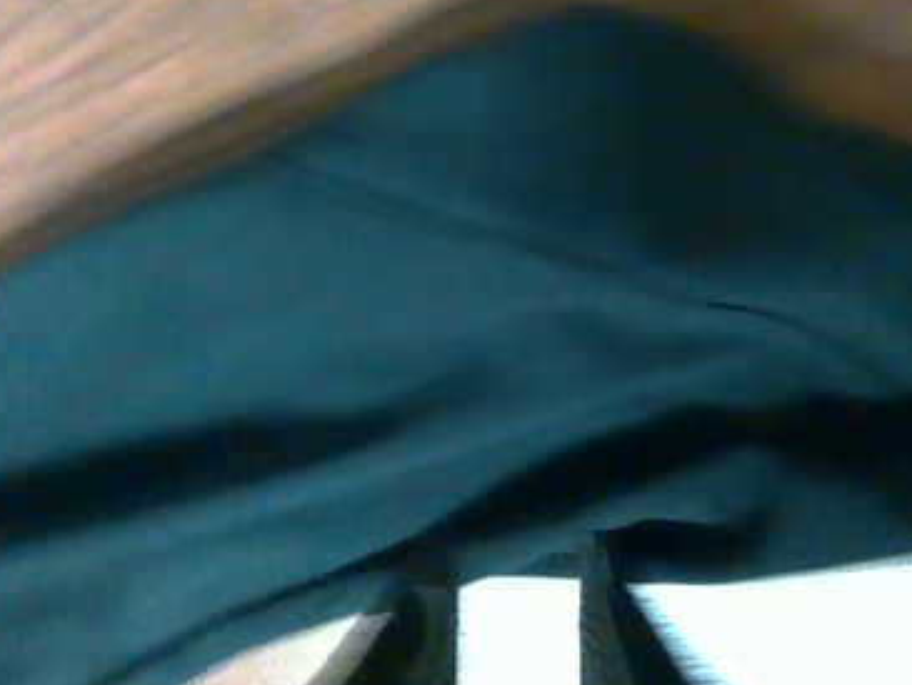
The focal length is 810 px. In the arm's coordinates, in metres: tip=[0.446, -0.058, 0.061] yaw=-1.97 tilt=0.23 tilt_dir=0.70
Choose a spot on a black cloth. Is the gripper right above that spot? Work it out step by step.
Black cloth: at (585, 301)
Where the gripper would land: (588, 380)
Gap right in the image ≈ 0.000 m
Gap up in the image ≈ 0.016 m
Image right, in the arm's axes = (cos(yaw), sin(yaw)) = (cos(-1.97), sin(-1.97)) = (-0.389, -0.921)
Image up, in the arm's axes = (-sin(yaw), cos(yaw)) = (0.921, -0.389)
Move = gap right × image right + gap up × image up = 0.000 × (-0.389, -0.921) + 0.016 × (0.921, -0.389) = (0.015, -0.006) m
Target = tip + move = (0.446, -0.058) + (0.015, -0.006) = (0.461, -0.064) m
Distance to move = √(0.015² + (-0.006)²) = 0.016 m
Lined up (within 0.02 m)? 0.016 < 0.02, so yes
